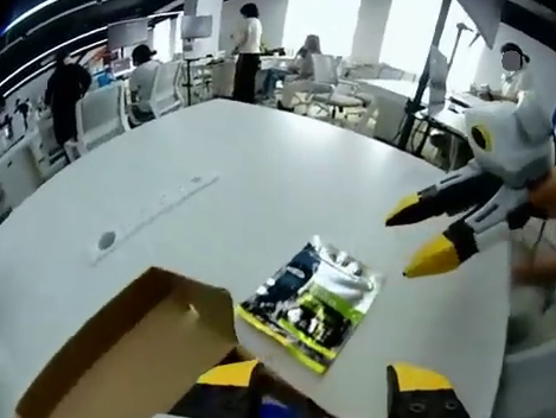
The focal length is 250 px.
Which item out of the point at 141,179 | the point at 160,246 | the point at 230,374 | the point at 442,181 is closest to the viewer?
the point at 230,374

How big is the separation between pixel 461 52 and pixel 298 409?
14.330 feet

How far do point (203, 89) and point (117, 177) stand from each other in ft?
12.333

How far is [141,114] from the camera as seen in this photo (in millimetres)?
2010

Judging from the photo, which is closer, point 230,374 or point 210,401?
point 210,401

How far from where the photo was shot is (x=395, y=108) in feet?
6.378

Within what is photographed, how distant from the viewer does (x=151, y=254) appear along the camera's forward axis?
33.8 centimetres

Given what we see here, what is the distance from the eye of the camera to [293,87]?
2.668 meters

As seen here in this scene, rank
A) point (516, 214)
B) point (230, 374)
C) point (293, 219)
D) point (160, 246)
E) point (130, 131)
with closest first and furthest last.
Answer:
point (230, 374)
point (516, 214)
point (160, 246)
point (293, 219)
point (130, 131)

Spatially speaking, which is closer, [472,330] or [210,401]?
[210,401]

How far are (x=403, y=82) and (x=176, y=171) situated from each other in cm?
290.3

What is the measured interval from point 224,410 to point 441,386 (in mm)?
81

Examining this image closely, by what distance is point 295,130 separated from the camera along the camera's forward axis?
71.4 cm

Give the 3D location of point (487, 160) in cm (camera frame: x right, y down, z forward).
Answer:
(17.1, -4.9, 15.5)

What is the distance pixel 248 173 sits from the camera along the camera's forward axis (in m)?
0.506

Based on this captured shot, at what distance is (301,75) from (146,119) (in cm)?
175.0

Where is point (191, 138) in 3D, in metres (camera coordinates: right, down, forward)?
(-0.251, -0.204, 0.670)

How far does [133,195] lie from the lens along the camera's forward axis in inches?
18.19

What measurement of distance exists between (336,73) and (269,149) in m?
2.404

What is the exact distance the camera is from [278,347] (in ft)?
0.773

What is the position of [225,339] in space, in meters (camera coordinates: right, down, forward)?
(-0.041, 0.091, 0.162)

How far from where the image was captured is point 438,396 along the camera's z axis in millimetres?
57

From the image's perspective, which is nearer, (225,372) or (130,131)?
(225,372)
